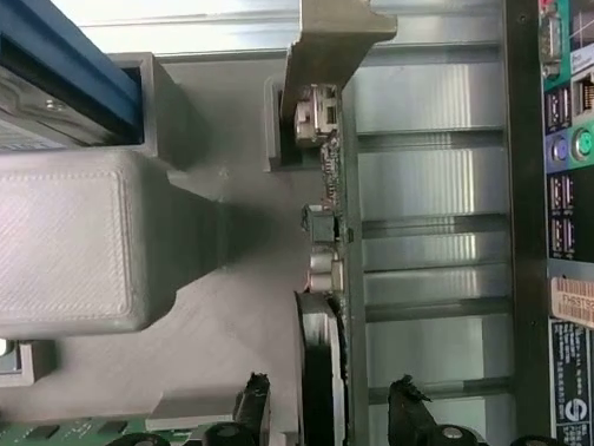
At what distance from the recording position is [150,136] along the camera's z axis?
170 mm

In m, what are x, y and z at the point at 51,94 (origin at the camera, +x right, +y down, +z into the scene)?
(-0.060, -0.031, 0.116)

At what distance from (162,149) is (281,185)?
0.190ft

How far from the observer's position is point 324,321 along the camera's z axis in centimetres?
13.5

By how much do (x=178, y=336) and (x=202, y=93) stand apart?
11.0 cm

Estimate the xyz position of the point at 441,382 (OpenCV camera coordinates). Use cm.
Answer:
(6.9, 7.7, 21.7)

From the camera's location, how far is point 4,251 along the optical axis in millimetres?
69

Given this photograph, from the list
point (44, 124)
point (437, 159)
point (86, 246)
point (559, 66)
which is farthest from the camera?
point (437, 159)

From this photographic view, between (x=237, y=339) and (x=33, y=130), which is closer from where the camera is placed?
(x=33, y=130)

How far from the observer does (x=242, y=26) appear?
218 mm

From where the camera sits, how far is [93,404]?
207 millimetres

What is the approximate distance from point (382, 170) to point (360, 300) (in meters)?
0.061

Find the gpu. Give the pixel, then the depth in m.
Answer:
[324, 433], 0.134 m

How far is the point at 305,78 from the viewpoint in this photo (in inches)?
4.72

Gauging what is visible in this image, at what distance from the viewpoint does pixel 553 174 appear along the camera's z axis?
0.637 feet

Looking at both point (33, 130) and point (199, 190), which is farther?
point (199, 190)

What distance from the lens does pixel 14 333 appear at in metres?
0.070

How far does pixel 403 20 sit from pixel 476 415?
0.191 meters
